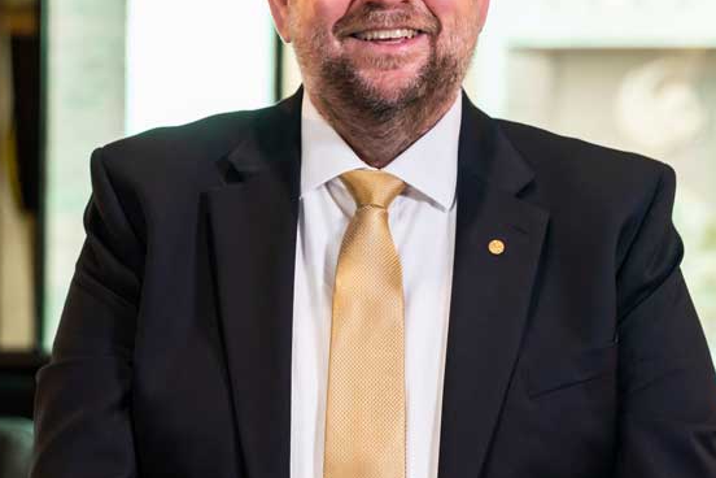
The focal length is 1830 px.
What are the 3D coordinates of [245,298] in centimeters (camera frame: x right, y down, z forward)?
(-8, 4, 135)

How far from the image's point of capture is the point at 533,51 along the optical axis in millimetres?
8599

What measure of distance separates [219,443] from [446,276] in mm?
225

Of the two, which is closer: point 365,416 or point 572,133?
point 365,416

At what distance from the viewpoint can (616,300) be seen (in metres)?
1.36

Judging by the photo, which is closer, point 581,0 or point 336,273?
point 336,273

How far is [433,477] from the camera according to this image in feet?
4.37

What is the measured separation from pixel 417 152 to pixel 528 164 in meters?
0.09

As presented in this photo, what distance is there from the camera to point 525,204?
1393mm

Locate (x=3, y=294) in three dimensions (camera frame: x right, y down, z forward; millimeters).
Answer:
(-1755, 272, 9101)

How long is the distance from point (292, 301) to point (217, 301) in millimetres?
56

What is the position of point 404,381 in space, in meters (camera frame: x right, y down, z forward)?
(0.03, 0.10, 1.32)

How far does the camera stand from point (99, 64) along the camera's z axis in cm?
894

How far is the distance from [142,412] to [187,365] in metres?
0.05

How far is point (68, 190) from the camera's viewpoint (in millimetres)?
9073

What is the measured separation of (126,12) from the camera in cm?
892

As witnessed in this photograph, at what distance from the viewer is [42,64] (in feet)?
29.5

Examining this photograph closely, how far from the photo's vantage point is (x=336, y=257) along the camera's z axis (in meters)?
1.41

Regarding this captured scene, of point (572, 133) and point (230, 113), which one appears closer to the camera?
point (230, 113)

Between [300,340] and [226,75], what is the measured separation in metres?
7.50

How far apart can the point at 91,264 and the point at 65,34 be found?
777 centimetres
